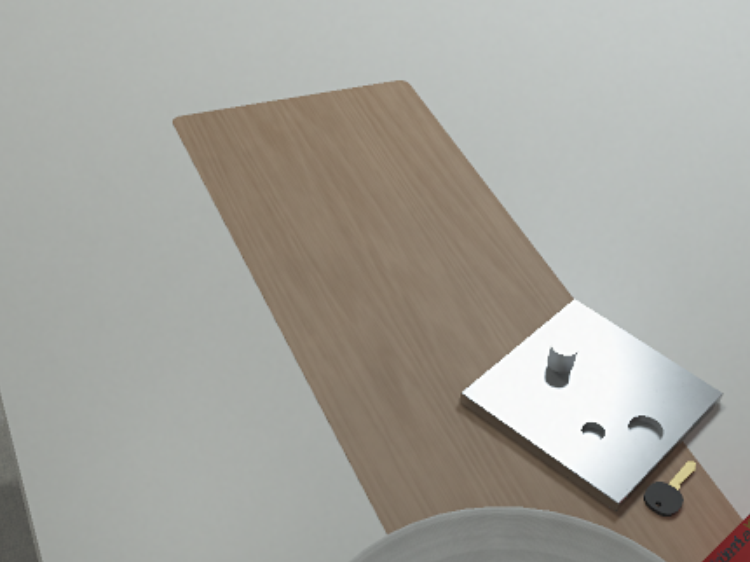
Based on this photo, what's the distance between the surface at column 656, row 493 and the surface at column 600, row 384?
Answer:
approx. 89 mm
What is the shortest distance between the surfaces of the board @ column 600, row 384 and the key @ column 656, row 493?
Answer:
approx. 5 mm
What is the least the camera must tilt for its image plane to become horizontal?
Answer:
approx. 47°
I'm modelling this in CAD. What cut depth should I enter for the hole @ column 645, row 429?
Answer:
approx. 6 mm
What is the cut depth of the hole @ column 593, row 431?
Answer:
approx. 6 mm
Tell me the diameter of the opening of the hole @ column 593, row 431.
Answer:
approx. 16 mm
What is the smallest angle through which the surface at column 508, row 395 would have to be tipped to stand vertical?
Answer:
approx. 90°
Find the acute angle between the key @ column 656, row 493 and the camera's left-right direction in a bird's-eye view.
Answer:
approx. 49°
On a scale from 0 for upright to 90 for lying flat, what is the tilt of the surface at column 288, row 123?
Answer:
approx. 90°
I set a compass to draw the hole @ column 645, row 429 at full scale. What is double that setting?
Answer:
approx. 24 mm
